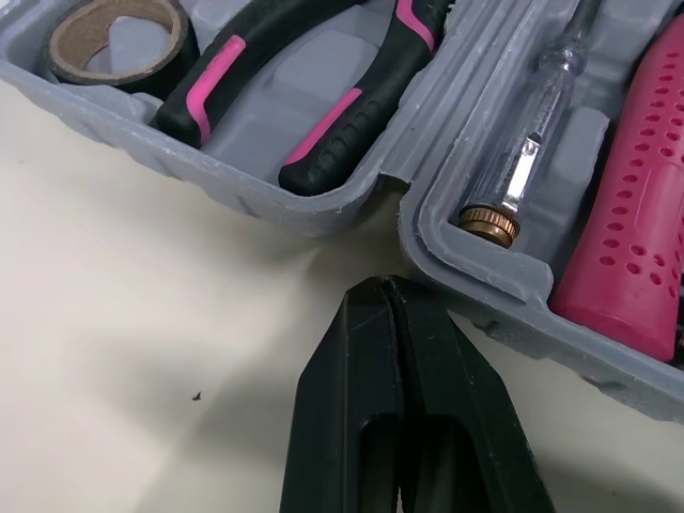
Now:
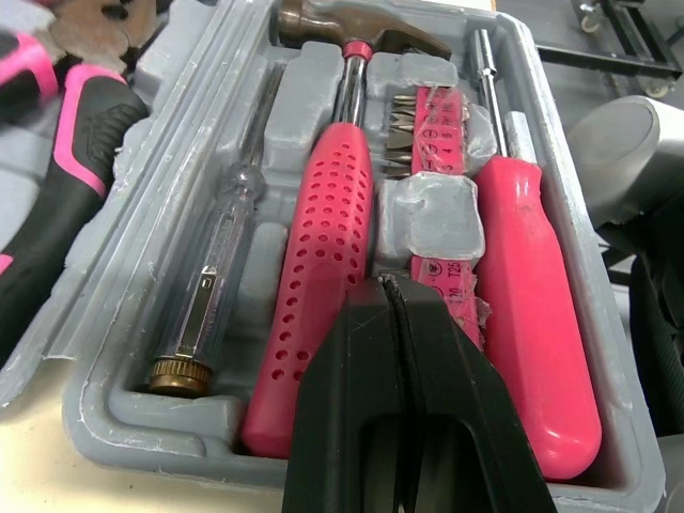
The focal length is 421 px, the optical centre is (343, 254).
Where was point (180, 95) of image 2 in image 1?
out of view
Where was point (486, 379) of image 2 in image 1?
on the gripper
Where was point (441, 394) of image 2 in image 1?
on the gripper
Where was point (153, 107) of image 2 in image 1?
out of view
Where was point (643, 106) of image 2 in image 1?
out of view
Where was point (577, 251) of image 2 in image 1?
out of view
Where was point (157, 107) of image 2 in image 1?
out of view
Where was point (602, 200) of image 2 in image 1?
out of view
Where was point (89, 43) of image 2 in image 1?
out of view
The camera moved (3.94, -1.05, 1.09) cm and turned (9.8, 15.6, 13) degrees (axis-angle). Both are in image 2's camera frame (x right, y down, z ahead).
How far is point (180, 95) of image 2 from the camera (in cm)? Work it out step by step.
In image 1: out of view, so can't triangulate
Estimated depth ~ 13.3 cm
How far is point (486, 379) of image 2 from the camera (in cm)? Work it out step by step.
In image 1: it moves with the camera, so can't triangulate
Estimated depth ~ 6.3 cm
